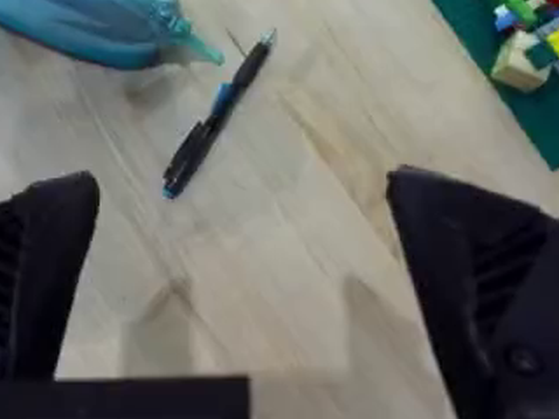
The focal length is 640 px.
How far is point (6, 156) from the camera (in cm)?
43.9
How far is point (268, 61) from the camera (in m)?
0.47
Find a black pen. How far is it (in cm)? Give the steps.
Pixel: (191, 152)
Opposite edges: (164, 195), (274, 29)
Span in pixels = sqrt((274 - 164)^2 + (195 - 29)^2) = 199 px
Actual span ≈ 14.8 cm
Distance = focal length * actual span / span in pixels = 640 * 14.8 / 199 = 47.6 cm
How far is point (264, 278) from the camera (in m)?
0.43
